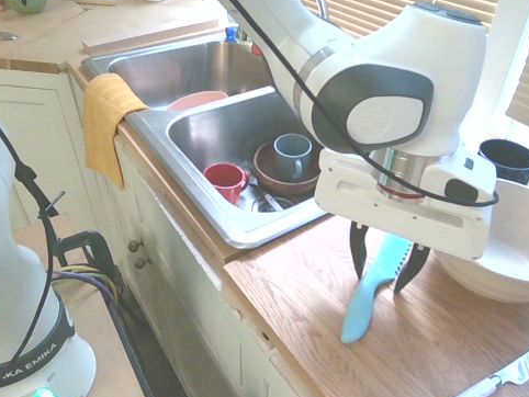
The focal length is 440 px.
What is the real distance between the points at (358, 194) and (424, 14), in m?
0.21
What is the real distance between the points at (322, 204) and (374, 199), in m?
0.07
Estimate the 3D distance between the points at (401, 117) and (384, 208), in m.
0.16
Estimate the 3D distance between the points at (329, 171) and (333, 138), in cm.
13.9
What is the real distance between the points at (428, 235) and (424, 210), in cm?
3.1
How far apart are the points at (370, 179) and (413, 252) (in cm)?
10.6
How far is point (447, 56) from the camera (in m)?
0.37
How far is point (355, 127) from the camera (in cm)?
37.1
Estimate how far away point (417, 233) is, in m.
0.49
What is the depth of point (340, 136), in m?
0.38
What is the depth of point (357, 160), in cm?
50.2
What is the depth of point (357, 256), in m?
0.56
